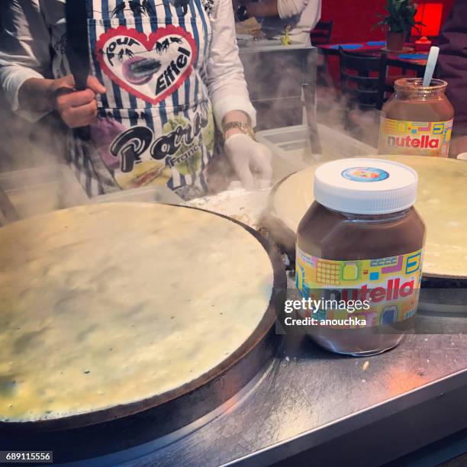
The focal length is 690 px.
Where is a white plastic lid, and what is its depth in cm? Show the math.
Pixel: (365, 185)
Edge pixels: (314, 184), (416, 188)
Apparent span = √((416 - 314)² + (188 - 184)²) = 102 px
Real span ≈ 9.5 cm
Distance = focal length × real span / apparent span = 690 × 9.5 / 102 = 64.3 cm
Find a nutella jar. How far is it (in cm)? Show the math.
Pixel: (361, 255)
Edge pixels: (356, 354), (365, 159)
Apparent span = √((365 - 356)² + (354 - 159)²) = 195 px
Real span ≈ 18.9 cm
Distance = focal length × real span / apparent span = 690 × 18.9 / 195 = 66.9 cm
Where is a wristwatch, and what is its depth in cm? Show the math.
Pixel: (239, 127)
Edge pixels: (222, 125), (254, 132)
Apparent span = √((254 - 222)² + (132 - 125)²) = 33 px
Real span ≈ 6.3 cm
Distance = focal length × real span / apparent span = 690 × 6.3 / 33 = 131.7 cm
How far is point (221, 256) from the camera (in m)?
0.805
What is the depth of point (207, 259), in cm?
80.5
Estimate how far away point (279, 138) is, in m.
1.303
